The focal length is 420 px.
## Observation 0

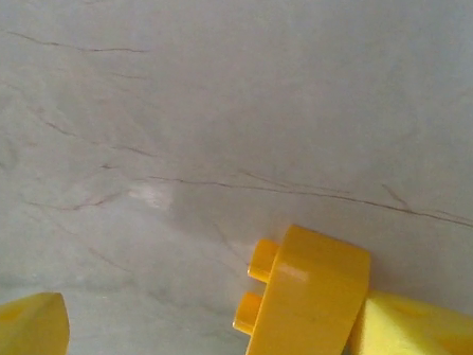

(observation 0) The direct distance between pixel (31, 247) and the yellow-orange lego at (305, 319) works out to 9 centimetres.
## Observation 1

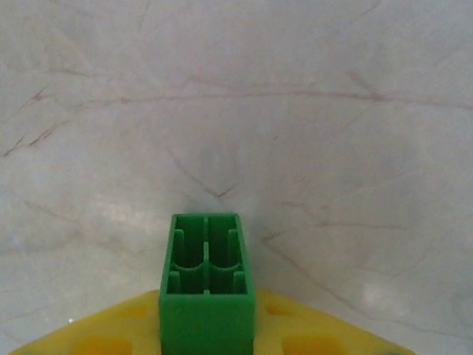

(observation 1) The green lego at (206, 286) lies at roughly 8 centimetres from the camera.
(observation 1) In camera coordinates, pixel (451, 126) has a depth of 8 centimetres.
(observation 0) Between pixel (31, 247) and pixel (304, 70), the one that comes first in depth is pixel (304, 70).
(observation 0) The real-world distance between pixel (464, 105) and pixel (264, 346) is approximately 7 centimetres.
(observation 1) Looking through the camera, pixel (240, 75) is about 9 centimetres away.
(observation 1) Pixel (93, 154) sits 10 centimetres from the camera.
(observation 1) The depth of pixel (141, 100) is 9 centimetres.
